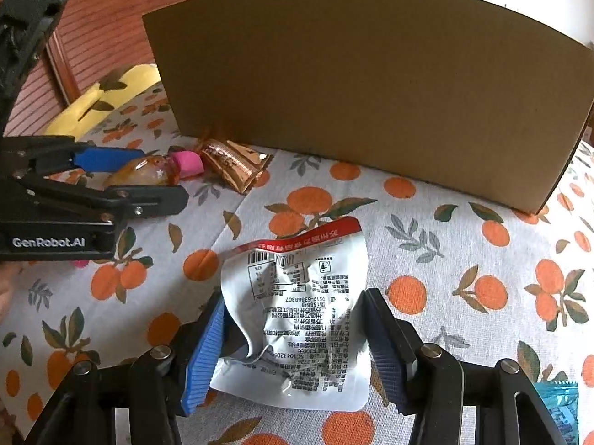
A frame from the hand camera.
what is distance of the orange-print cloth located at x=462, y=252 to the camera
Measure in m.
~0.135 m

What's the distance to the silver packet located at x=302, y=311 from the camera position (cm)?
~10.0 cm

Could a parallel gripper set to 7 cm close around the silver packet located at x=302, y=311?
Yes

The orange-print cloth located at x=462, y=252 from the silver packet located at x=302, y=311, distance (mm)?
~98 mm

